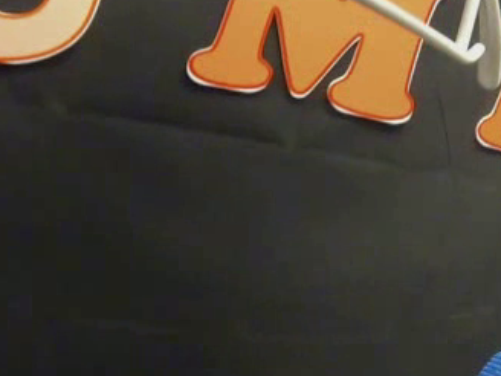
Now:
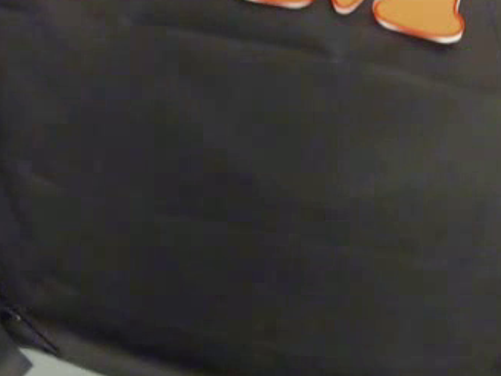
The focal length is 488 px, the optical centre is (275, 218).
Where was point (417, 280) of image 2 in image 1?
[365, 355]
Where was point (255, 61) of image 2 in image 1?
[201, 150]
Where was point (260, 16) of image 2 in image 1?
[210, 101]
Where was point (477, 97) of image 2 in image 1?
[421, 174]
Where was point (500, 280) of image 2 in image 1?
[442, 343]
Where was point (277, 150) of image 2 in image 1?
[223, 243]
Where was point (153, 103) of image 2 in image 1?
[86, 197]
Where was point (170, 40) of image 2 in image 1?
[106, 126]
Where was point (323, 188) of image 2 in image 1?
[271, 278]
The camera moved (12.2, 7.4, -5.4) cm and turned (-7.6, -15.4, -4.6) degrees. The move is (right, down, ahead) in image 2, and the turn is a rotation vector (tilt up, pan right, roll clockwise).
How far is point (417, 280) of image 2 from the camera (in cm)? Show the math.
Match in image 1: (365, 355)
Lens distortion: too large to triangulate
Depth ≈ 95.2 cm
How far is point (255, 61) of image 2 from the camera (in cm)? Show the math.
Match in image 1: (201, 150)
Lens distortion: too large to triangulate
Depth ≈ 73.1 cm
